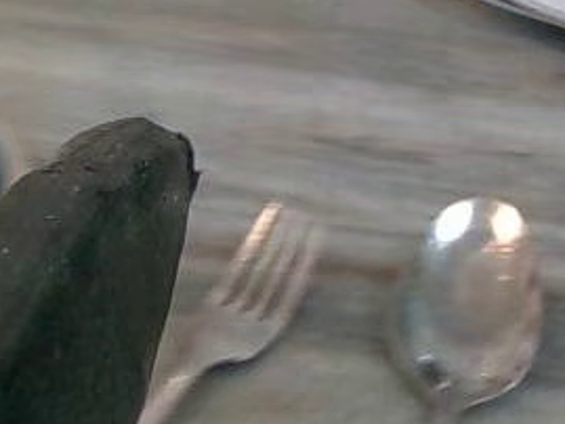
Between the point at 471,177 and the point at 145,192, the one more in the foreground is the point at 145,192.
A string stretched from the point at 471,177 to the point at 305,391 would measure 12.6 centimeters.
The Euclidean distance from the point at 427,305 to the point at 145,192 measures 15.5 centimeters.
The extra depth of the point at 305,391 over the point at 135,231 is 13.8 centimeters.
